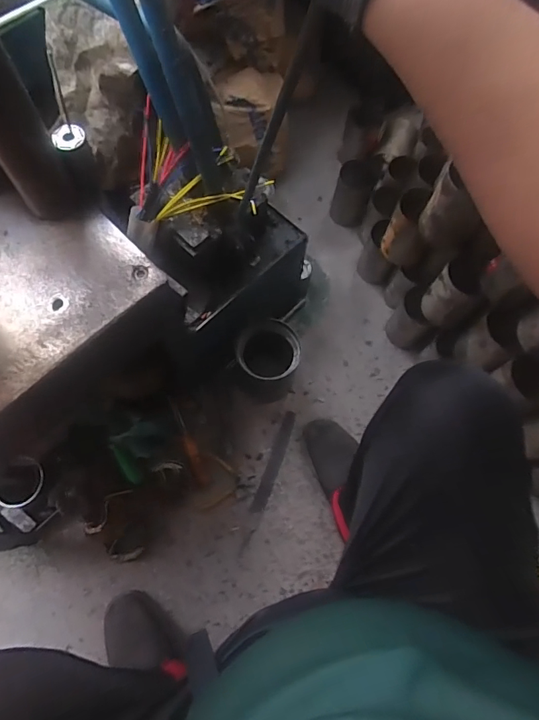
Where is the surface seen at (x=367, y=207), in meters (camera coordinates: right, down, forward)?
(0.238, -0.369, 1.069)

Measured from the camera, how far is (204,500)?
867 mm

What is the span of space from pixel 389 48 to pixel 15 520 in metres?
0.905

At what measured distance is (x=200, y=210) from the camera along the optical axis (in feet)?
2.200

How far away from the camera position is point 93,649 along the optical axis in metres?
0.768

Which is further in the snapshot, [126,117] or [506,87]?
[126,117]

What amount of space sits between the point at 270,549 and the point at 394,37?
0.830 metres

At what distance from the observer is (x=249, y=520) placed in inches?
34.24

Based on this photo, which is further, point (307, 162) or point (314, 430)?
point (307, 162)

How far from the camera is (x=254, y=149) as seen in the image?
1.038 meters

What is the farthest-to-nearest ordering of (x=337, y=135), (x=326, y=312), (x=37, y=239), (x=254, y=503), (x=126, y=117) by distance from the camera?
(x=337, y=135), (x=326, y=312), (x=254, y=503), (x=126, y=117), (x=37, y=239)

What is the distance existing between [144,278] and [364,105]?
848 millimetres

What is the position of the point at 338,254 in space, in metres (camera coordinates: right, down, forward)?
(0.166, -0.255, 1.072)

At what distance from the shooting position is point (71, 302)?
527 mm

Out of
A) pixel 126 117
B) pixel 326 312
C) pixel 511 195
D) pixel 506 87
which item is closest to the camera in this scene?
pixel 506 87

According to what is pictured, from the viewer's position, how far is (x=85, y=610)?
79.6cm

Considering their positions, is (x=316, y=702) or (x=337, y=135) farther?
(x=337, y=135)

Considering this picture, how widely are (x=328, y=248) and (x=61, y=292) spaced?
69.1 centimetres

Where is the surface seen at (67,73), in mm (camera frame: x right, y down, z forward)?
(-298, -422, 651)

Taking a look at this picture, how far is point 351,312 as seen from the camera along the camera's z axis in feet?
3.432

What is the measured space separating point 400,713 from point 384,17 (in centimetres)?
39.2

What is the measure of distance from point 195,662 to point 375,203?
95.4 centimetres

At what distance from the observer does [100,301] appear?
528 mm
